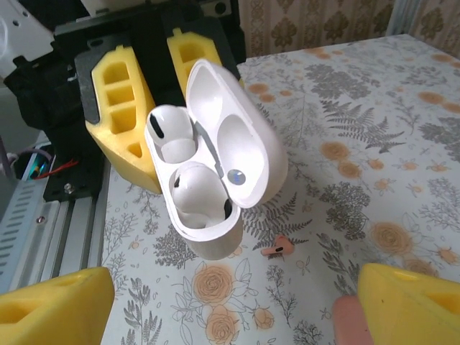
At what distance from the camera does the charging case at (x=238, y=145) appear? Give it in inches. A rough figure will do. 3 in
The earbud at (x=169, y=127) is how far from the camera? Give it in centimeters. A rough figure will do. 10 cm
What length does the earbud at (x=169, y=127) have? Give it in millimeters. 21 mm
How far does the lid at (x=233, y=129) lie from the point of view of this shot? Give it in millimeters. 85 mm
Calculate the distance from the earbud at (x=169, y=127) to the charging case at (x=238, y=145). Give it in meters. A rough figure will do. 0.03 m
